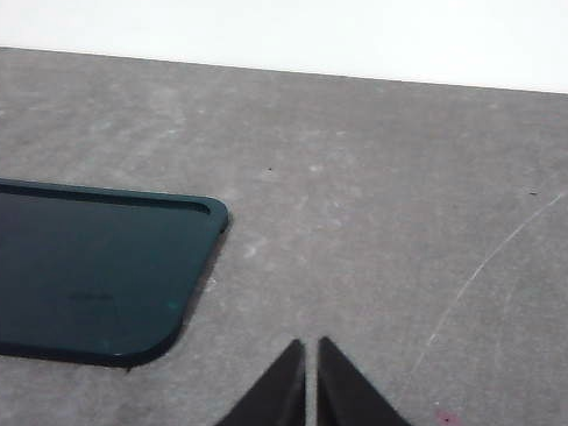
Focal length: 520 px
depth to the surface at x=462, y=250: 36.2 centimeters.
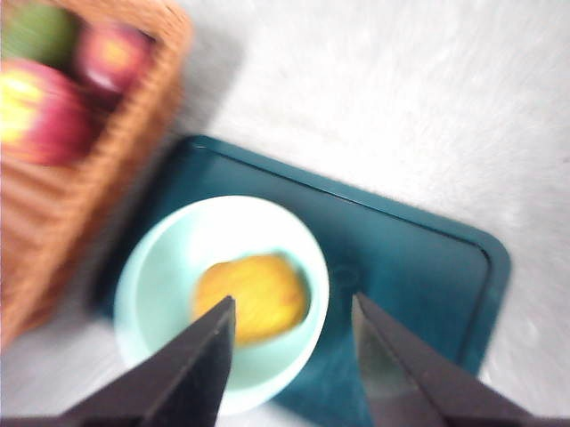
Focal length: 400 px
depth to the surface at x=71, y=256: 28.2 centimeters.
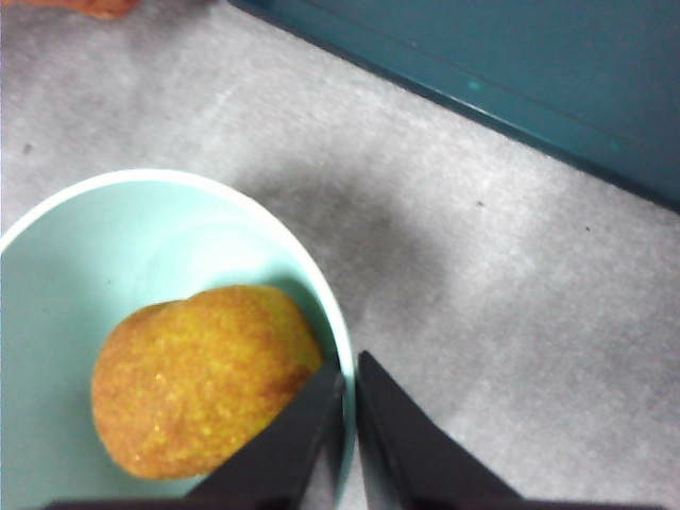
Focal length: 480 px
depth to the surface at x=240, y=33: 19.5 centimeters.
